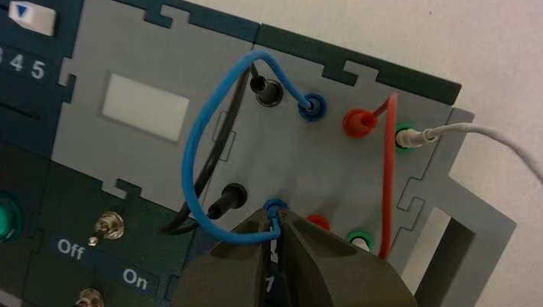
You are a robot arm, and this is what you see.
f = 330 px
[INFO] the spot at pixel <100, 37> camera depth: 178 mm
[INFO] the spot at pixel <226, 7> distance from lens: 253 mm
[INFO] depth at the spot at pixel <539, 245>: 236 mm
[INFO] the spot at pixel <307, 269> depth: 88 mm
